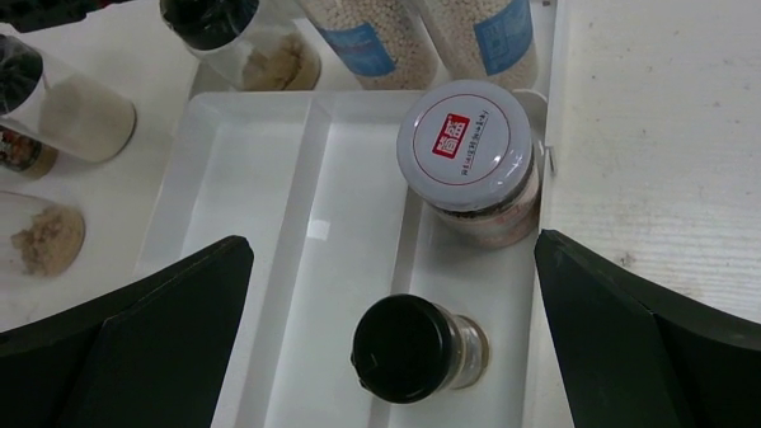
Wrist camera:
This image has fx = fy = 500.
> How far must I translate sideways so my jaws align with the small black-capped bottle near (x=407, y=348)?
0.4 centimetres right.
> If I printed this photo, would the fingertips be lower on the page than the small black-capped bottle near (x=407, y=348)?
No.
